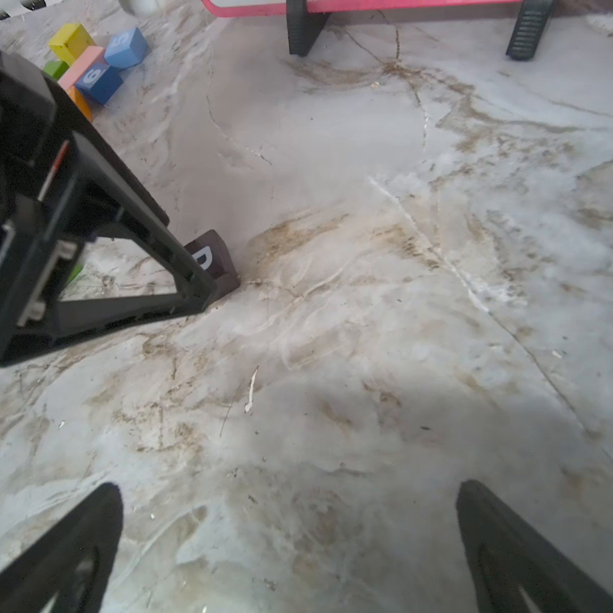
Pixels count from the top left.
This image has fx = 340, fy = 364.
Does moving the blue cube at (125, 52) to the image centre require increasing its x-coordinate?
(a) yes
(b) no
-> a
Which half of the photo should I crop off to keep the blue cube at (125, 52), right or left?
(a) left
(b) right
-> b
